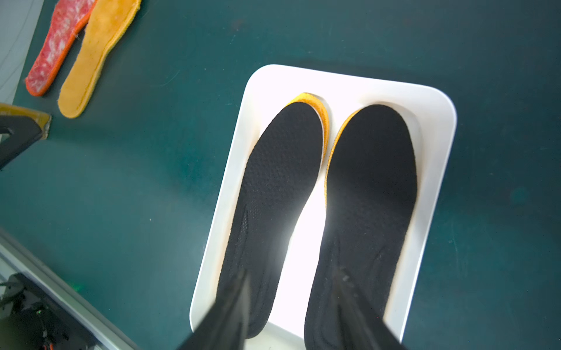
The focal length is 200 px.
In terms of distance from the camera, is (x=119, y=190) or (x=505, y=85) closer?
(x=505, y=85)

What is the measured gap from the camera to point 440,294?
0.183m

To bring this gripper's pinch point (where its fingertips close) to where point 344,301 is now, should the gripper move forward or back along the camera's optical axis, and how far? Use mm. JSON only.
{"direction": "back", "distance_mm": 23}

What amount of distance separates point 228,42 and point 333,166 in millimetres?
209

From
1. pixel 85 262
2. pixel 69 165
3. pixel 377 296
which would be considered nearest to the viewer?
pixel 377 296

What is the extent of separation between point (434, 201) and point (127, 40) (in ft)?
1.505

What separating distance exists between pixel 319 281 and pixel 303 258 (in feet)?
0.093

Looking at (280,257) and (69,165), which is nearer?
(280,257)

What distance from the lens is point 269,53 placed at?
0.245 m

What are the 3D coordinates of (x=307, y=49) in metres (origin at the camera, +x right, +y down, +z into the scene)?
(0.028, -0.135, 0.232)

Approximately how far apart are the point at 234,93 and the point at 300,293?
0.774 feet

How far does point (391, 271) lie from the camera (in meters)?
0.178

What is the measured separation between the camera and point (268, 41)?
246 mm

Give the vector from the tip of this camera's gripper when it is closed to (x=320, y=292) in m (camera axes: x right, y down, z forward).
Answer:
(0.036, 0.059, 0.098)

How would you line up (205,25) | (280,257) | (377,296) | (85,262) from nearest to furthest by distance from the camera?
(377,296)
(280,257)
(205,25)
(85,262)

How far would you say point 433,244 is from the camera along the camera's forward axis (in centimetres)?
18.7

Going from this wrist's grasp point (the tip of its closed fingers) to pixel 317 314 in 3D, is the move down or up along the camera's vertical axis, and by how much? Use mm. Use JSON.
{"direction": "down", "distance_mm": 79}

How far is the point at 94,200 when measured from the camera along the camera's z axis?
30.4 cm

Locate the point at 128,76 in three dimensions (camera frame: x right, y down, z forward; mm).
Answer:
(-241, -138, 305)

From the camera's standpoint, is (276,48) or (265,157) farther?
(276,48)

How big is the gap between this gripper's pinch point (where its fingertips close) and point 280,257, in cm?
12.2

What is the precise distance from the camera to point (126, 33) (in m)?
0.313

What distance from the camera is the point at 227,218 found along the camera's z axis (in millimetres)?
234

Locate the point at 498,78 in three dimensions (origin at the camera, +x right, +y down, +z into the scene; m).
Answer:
(0.200, -0.082, 0.183)

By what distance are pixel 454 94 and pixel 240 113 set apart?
21.3cm

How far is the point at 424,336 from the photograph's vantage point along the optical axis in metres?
0.183

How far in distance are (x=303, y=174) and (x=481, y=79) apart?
18.7 cm
